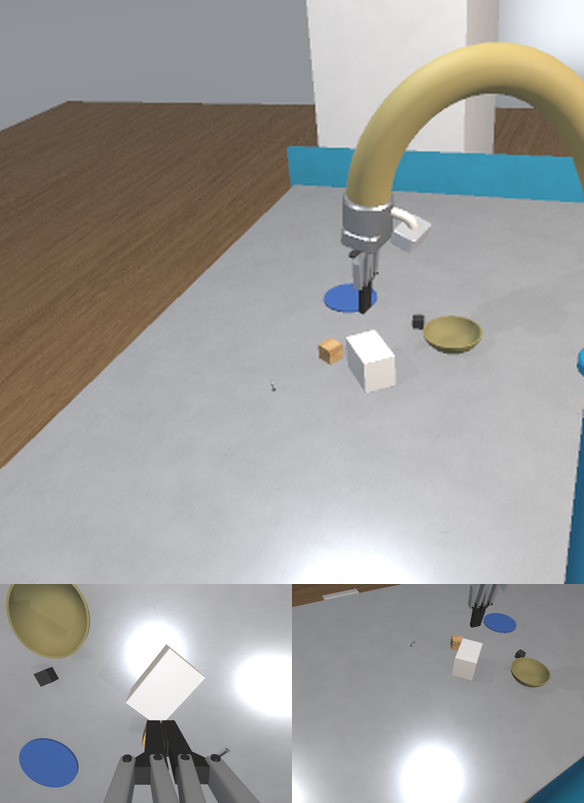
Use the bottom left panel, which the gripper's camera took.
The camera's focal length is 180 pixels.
<question>What is the remaining forward travel for the fingers to reach the cube at (46, 676)? Report lengths in millimeters.</question>
<answer>108</answer>
<question>Let me know if the bowl or the block at (164, 685) is nearer to the fingertips.</question>
<answer>block</answer>
<question>Where does the bolt sit, left or right, with respect to the gripper?</question>
<answer>right</answer>
<question>Tell me how far into the scene the bolt sits, measured from the camera. Report lengths in millimeters.</question>
<answer>289</answer>
<question>The cube at (46, 676) left of the gripper?</question>
<answer>Yes</answer>
<question>From the wrist camera, does the coaster show up left or right of the gripper?</question>
<answer>left</answer>
<question>Vertically, in the gripper's view, how far is the bolt from the jaws' center line? Report lengths in millimeters.</question>
<answer>98 down</answer>
